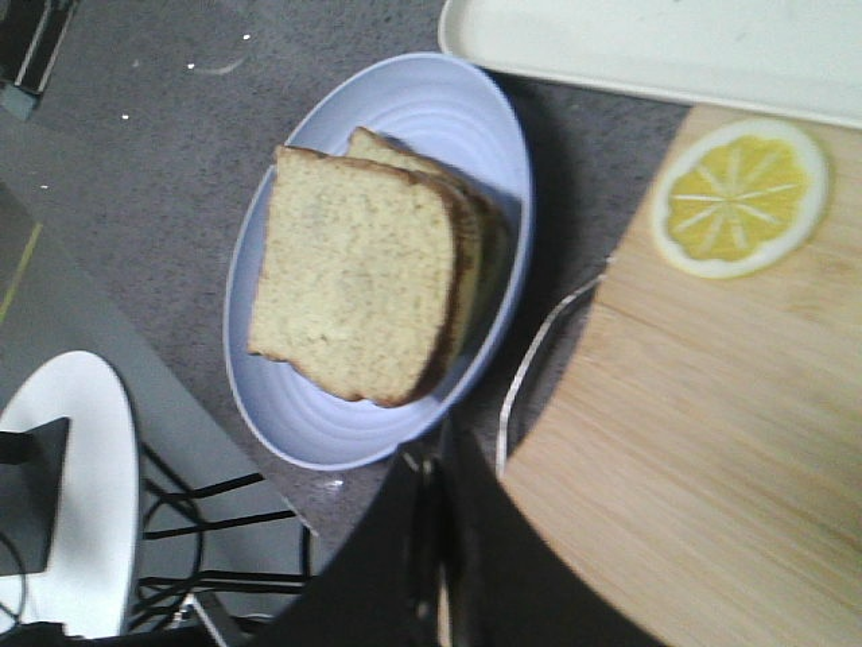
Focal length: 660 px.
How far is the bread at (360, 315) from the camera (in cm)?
30.1
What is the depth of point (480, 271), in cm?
28.5
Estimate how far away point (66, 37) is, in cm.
86.8
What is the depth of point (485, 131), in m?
0.327
